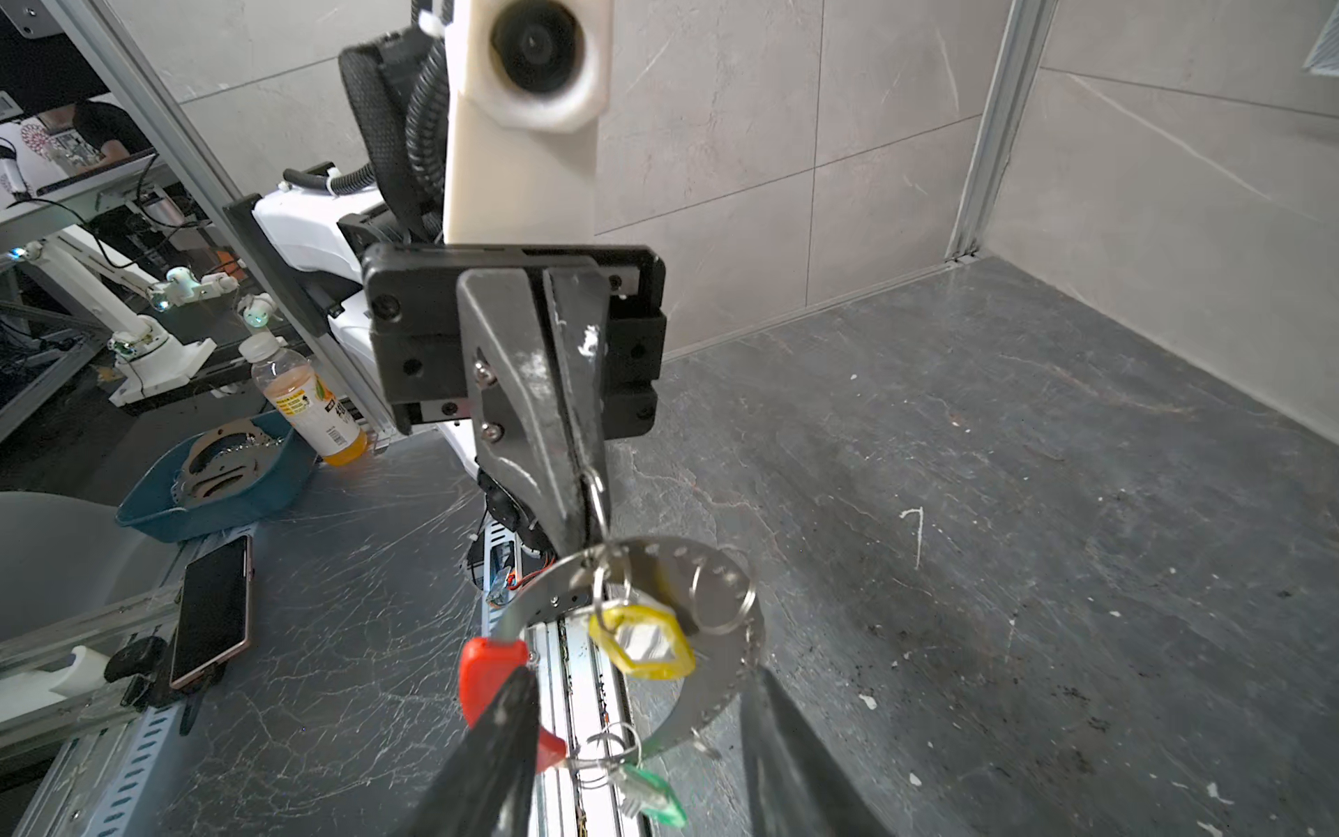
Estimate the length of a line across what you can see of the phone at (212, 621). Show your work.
True size ≈ 16.3 cm
Opposite edges: (207, 680), (220, 546)
Size in pixels = √((220 - 207)² + (680 - 546)²) = 135 px
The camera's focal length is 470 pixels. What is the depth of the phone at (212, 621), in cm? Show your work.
Distance = focal length · true size / size in pixels = 470 · 16.3 / 135 = 56.7 cm
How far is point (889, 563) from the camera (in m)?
0.45
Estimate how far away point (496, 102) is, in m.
0.11
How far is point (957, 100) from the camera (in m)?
0.68
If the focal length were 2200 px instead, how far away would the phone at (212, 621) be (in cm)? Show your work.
Distance = focal length · true size / size in pixels = 2200 · 16.3 / 135 = 265.6 cm
